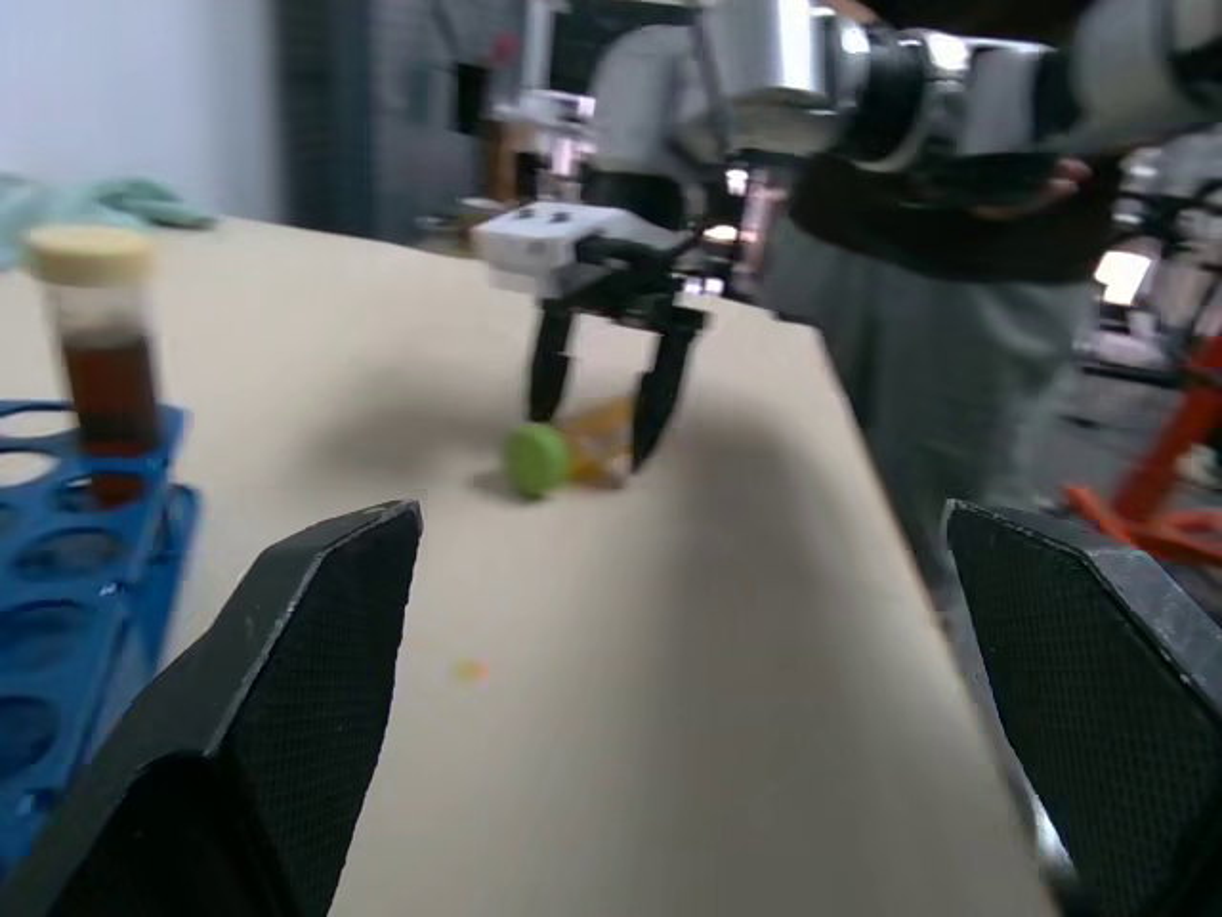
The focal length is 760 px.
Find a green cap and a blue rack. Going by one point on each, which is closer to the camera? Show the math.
Green cap: at (537, 449), depth ≈ 33.9 cm
Blue rack: at (90, 574), depth ≈ 20.2 cm
Comparison: 20.2 < 33.9
Closer to the camera: blue rack
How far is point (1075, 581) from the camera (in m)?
0.074
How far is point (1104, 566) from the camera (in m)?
0.072
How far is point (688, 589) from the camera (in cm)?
30.2
